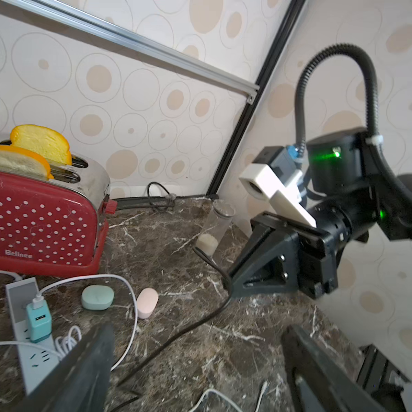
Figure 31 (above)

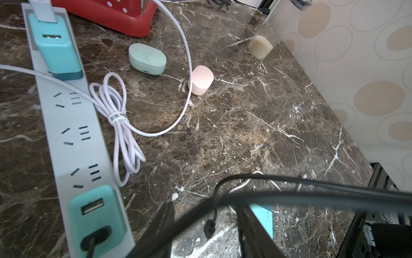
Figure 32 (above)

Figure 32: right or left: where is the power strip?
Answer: left
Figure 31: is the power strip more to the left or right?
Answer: left
